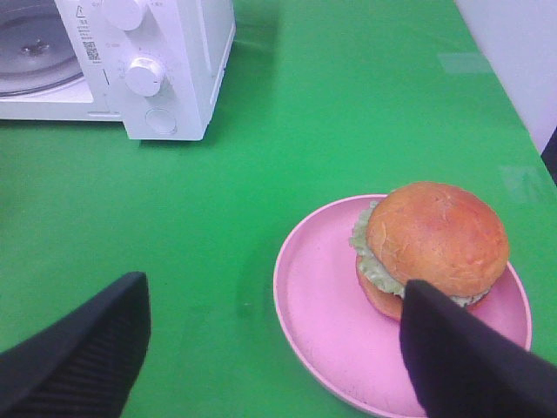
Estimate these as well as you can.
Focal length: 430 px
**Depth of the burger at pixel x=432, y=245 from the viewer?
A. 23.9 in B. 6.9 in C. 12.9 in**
C.

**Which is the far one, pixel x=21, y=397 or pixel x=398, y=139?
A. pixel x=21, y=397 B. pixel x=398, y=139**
B.

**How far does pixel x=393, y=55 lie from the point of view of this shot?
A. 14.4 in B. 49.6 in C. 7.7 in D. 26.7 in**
D.

